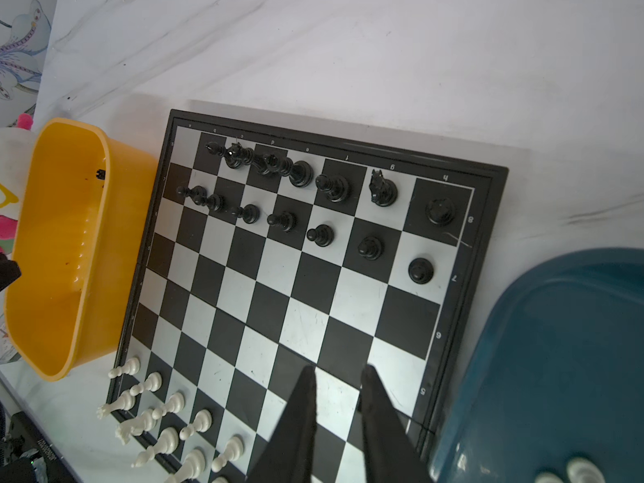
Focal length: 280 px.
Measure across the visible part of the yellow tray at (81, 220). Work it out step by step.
Actual size ≈ 23.6 cm
Endpoints: (48, 380), (101, 130)
Size in pixels = √((101 − 48)² + (380 − 130)²) = 256 px
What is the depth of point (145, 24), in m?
0.356
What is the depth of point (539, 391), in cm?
16.5
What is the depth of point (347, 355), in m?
0.197
